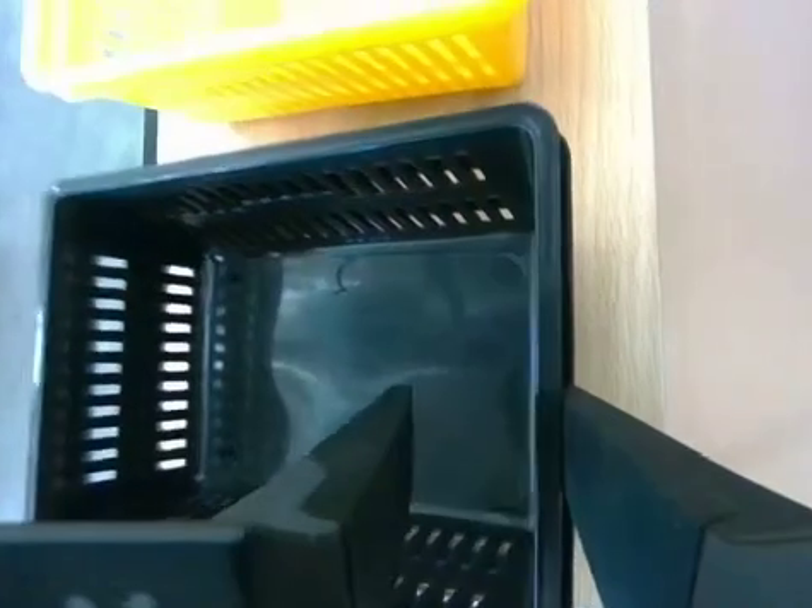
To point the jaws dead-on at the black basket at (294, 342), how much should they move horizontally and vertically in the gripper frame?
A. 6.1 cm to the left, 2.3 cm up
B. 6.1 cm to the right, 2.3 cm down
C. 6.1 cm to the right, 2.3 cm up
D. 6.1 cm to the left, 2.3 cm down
D
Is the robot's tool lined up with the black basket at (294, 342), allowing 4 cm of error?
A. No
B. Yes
A
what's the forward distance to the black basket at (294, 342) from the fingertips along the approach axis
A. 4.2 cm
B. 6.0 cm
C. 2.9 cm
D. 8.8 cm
D
